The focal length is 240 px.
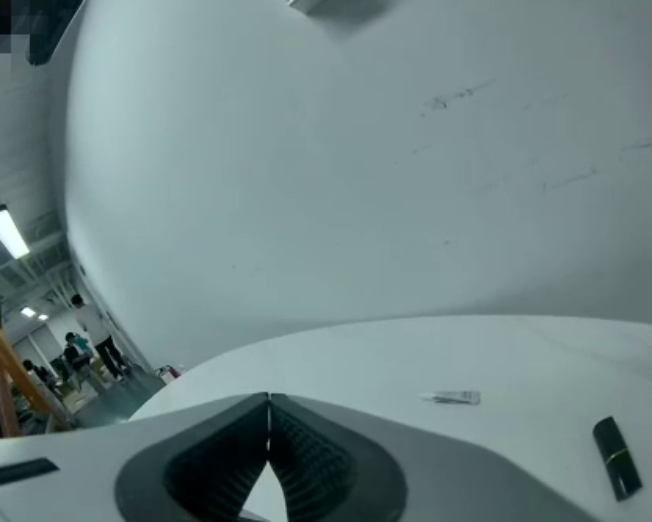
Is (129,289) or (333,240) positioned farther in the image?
(129,289)

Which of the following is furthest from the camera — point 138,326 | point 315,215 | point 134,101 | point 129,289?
point 138,326

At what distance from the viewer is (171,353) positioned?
1395 mm

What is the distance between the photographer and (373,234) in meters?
0.423

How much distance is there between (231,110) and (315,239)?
0.318m

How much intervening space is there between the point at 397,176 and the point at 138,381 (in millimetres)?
4290

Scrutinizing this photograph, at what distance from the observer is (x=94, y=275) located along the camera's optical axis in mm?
1811

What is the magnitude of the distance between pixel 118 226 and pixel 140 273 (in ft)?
0.928

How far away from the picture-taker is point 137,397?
2.360 metres

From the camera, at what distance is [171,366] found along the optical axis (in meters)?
1.588

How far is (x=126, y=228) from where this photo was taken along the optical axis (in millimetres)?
885

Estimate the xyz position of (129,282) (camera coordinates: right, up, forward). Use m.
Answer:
(-1.263, -0.127, 1.201)

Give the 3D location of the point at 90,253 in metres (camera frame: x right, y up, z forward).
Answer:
(-2.131, 0.117, 1.515)

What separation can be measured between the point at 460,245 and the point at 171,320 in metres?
1.307

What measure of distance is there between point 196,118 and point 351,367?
626mm

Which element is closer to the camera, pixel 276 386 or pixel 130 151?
pixel 276 386

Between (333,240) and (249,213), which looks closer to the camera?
(333,240)

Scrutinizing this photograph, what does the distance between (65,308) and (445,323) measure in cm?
581.2

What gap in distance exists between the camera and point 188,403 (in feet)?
1.525

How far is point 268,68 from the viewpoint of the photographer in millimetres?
352

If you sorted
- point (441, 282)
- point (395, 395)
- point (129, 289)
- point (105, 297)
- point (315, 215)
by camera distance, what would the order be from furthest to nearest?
point (105, 297) > point (129, 289) > point (315, 215) > point (441, 282) > point (395, 395)

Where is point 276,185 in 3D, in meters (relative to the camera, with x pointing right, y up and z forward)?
(-0.095, 0.153, 0.461)

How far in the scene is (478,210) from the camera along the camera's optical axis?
1.099 feet
